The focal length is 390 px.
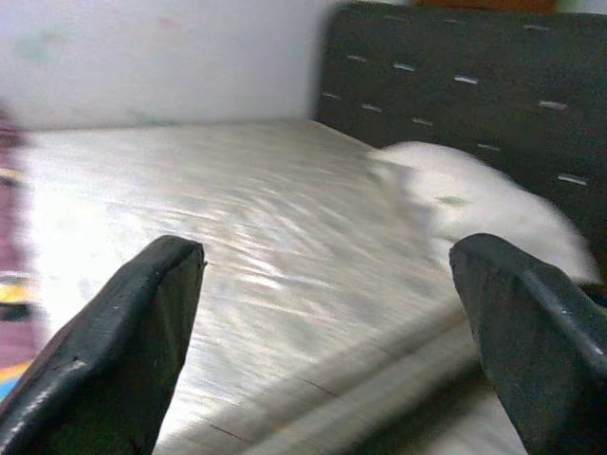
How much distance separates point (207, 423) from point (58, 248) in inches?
19.29

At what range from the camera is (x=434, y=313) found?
72.1 centimetres

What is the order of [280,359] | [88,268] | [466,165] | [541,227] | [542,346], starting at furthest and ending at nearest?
[466,165] > [541,227] > [88,268] > [280,359] > [542,346]

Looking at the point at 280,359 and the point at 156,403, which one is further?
the point at 280,359

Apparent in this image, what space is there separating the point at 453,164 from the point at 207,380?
818 mm

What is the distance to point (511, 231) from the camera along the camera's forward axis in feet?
2.804

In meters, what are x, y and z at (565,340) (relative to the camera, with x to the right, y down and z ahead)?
(0.043, 0.019, 0.063)

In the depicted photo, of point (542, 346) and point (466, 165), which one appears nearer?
point (542, 346)

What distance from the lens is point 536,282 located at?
0.072 meters

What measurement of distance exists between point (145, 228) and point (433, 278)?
632 mm

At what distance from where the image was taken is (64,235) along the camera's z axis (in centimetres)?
79.0

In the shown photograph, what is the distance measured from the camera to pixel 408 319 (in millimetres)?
694

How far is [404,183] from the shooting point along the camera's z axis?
1.167m

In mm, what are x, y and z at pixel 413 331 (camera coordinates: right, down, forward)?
(190, 189, 677)

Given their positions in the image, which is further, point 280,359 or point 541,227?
point 541,227

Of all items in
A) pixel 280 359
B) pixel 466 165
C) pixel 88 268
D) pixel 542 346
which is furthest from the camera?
pixel 466 165

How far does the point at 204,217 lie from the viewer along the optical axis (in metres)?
0.925

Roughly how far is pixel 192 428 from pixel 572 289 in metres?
0.501

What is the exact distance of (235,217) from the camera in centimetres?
94.4

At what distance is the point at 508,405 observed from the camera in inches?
3.13

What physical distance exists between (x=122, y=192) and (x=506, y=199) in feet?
3.070

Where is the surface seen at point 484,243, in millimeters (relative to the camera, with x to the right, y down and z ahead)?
(44, 5, 95)

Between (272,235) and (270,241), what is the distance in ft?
0.082
